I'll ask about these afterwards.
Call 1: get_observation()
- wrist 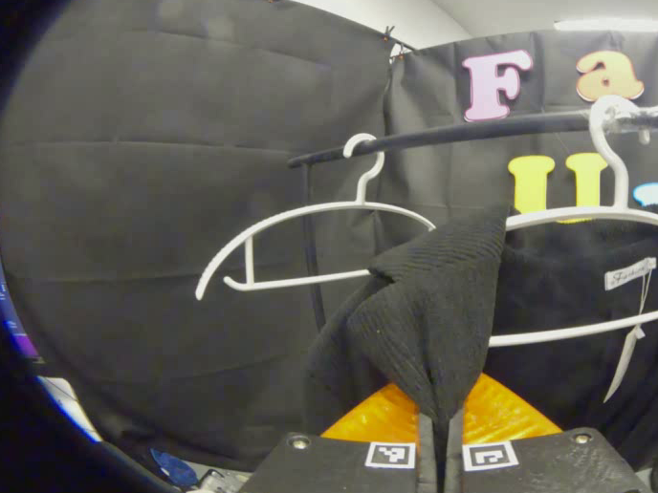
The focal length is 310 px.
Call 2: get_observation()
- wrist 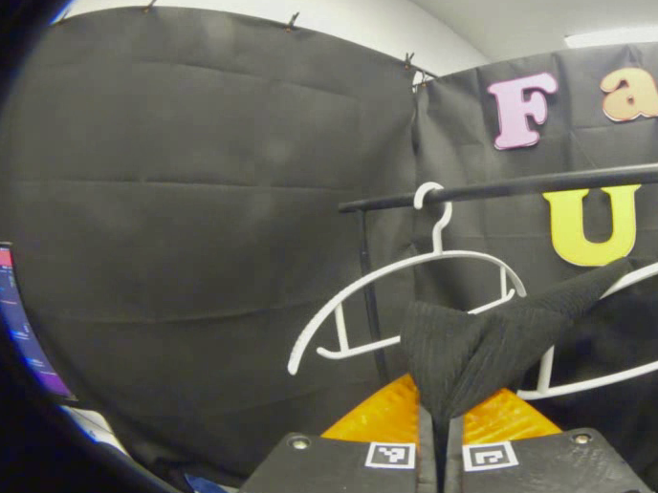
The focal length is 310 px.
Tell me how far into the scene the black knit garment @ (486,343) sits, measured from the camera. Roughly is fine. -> 11 centimeters.
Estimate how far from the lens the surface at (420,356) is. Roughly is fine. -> 12 centimeters.
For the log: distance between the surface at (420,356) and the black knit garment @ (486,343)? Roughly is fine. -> 3 centimeters.
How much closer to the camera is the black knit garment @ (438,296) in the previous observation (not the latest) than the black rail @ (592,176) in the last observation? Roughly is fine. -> 6 centimeters.
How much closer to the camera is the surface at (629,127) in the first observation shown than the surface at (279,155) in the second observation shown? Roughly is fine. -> 79 centimeters.
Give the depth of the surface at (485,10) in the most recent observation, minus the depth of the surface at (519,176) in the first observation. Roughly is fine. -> 86 centimeters.
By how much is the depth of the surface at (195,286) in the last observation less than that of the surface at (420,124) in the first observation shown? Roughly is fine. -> 34 centimeters.
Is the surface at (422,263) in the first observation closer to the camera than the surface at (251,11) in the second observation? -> Yes.
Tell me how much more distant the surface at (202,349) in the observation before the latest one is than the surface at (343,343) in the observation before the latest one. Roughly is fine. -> 67 centimeters.
